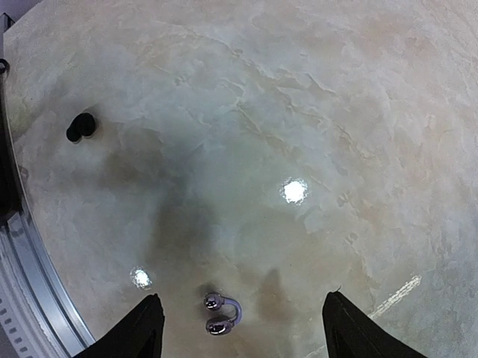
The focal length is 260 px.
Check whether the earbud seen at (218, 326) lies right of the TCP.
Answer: no
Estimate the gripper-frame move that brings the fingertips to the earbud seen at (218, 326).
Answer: left 0.016 m / down 0.071 m / forward 0.036 m
